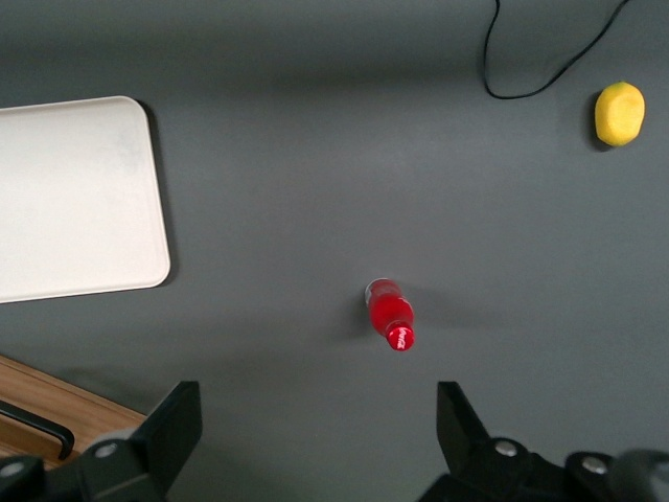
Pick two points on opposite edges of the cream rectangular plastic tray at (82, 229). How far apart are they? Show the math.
True size: about 27.0 cm
Edge pixels: (66, 103), (86, 293)
Apparent size = sqrt((86 - 66)^2 + (293 - 103)^2) = 191 px
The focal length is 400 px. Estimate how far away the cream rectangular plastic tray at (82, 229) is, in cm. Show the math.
Distance = focal length * true size / apparent size = 400 * 27.0 / 191 = 56.5 cm
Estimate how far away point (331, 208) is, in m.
0.58
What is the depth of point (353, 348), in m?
0.61
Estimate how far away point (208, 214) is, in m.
0.58
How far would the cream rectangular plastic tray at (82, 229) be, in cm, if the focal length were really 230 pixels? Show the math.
Distance = focal length * true size / apparent size = 230 * 27.0 / 191 = 32.5 cm
